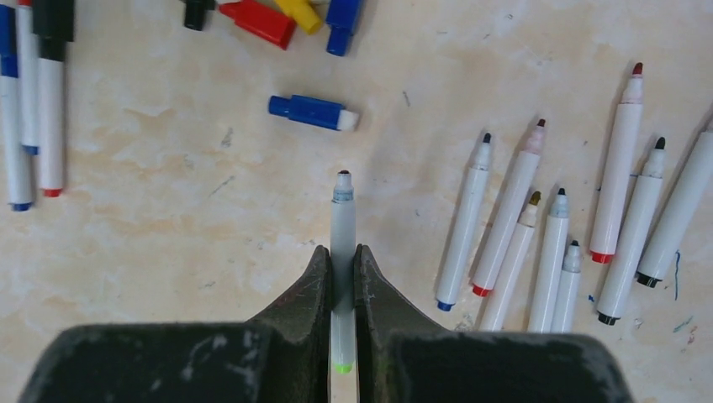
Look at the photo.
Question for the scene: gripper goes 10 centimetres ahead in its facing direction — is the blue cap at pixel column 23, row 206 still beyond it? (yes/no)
No

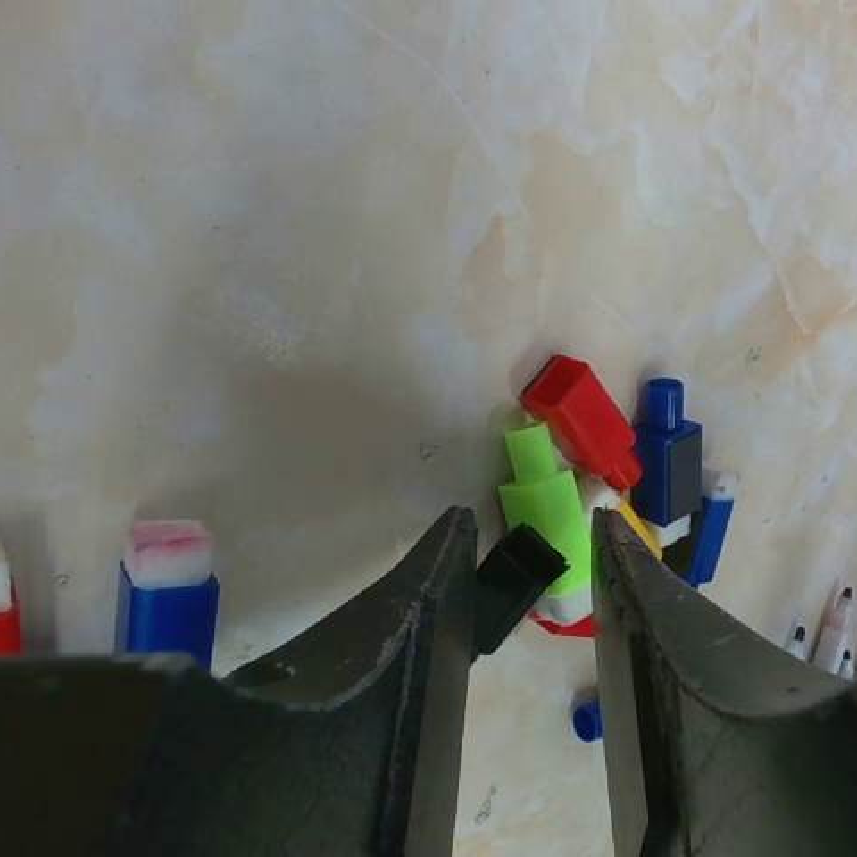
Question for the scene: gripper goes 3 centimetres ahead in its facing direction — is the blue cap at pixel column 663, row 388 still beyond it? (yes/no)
Yes

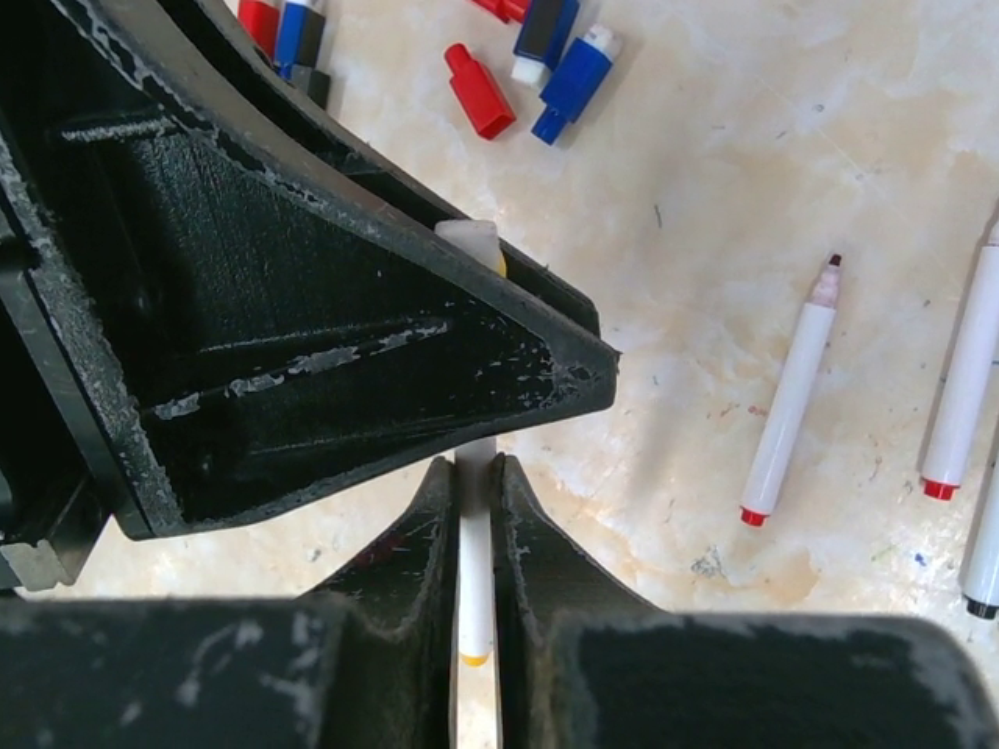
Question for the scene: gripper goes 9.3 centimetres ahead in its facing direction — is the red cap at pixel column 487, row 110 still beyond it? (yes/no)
Yes

